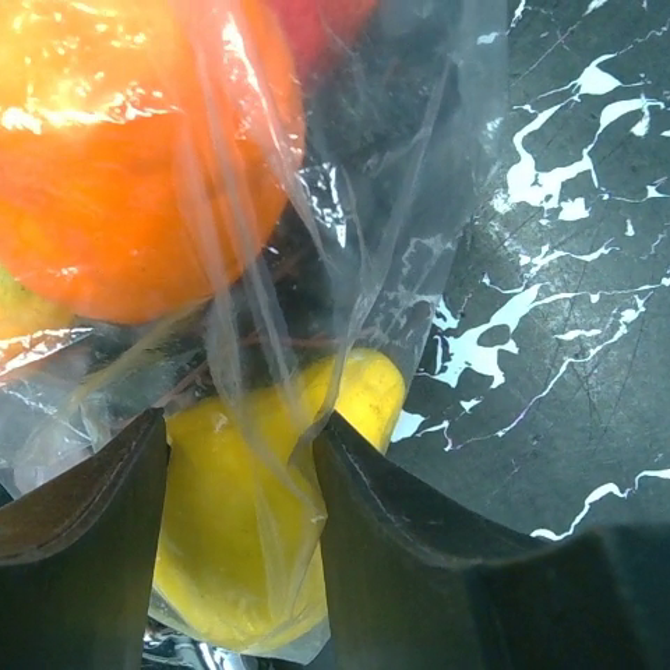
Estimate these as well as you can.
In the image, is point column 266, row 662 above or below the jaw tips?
Below.
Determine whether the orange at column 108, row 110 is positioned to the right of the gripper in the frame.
Nope.
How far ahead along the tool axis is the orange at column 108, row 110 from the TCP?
Approximately 6.2 centimeters.
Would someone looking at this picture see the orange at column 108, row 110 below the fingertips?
Nope.
